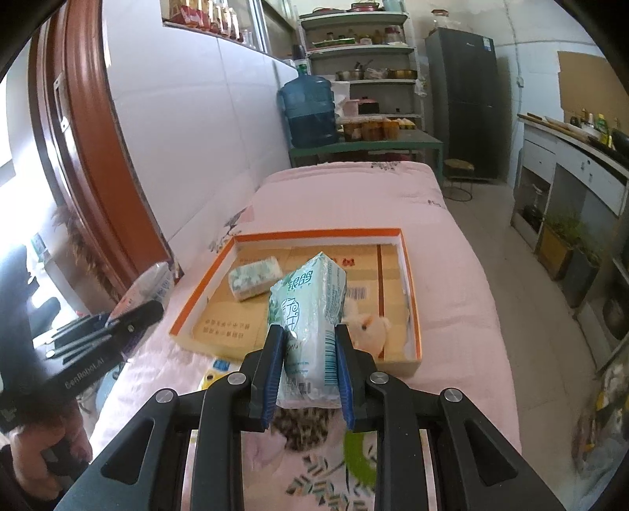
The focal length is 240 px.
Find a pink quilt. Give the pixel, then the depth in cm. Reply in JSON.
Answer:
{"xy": [374, 193], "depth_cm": 56.2}

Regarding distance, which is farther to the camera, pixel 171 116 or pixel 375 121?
pixel 375 121

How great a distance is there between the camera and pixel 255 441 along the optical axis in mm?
143

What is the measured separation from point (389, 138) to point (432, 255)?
0.999 metres

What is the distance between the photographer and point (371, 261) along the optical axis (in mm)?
361

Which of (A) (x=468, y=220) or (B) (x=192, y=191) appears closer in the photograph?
(B) (x=192, y=191)

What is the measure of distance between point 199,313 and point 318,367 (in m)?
0.287

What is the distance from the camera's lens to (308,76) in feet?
3.127

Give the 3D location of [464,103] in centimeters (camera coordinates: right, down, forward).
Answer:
(132.0, -142.0, 139.5)

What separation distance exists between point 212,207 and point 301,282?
51.7cm

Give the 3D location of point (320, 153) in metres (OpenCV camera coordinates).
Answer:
(0.053, -0.603, 1.167)

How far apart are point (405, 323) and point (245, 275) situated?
0.741 ft

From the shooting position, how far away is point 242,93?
2.169 feet

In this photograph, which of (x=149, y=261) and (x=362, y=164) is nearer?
(x=149, y=261)

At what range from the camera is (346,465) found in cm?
16.0

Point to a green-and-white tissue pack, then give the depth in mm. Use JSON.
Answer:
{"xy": [311, 311], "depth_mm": 114}

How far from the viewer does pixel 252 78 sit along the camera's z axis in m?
0.721

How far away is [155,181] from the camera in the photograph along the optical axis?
367 millimetres

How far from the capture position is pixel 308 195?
2.013 ft

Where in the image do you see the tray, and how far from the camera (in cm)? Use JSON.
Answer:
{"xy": [315, 234], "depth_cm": 40.2}
